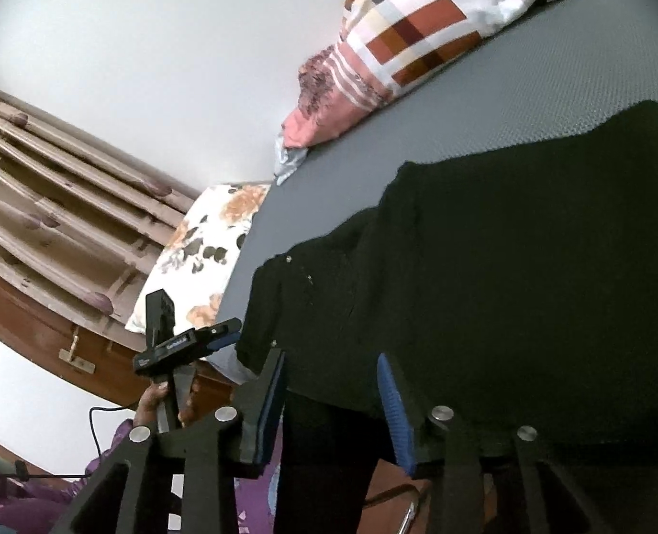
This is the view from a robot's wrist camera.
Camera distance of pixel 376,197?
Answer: About 36.4 centimeters.
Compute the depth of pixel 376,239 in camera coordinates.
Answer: About 27.3 centimeters.
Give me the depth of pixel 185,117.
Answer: About 81.9 centimeters.
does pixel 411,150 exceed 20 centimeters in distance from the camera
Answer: Yes.
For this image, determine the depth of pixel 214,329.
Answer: About 35.1 centimeters.
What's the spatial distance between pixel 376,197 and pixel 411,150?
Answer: About 7.9 centimeters.
